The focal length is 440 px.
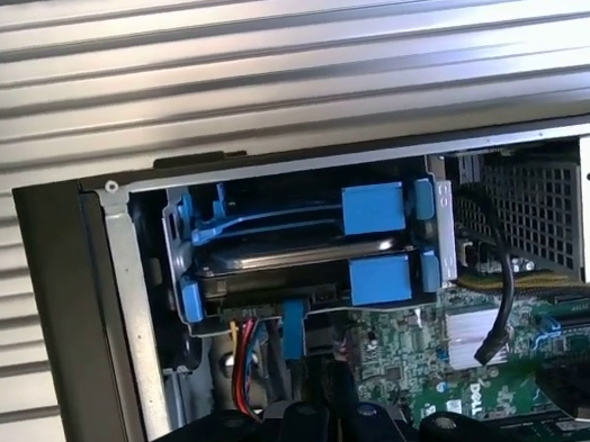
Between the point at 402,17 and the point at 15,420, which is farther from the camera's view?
the point at 15,420

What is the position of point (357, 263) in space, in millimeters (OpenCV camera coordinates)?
(27, 19, 195)

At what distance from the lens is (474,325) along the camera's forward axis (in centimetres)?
33.9

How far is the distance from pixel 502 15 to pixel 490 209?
178 mm

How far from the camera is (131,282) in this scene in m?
0.18

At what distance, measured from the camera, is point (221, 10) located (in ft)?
1.07

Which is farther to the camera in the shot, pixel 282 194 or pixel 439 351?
pixel 439 351

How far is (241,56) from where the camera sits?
33.2 cm

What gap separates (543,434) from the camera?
1.123ft

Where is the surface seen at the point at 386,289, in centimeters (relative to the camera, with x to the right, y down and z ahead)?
(4.0, 3.0, 19.7)

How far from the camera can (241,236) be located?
22.1 cm

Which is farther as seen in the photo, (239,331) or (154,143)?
(154,143)

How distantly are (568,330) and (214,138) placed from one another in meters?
0.32

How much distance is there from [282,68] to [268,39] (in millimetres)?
23

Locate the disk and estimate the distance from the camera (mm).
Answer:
(296, 252), 202 mm

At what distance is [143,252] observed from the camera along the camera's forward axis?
179 millimetres

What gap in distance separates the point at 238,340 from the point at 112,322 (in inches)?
2.05

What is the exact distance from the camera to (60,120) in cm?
33.5
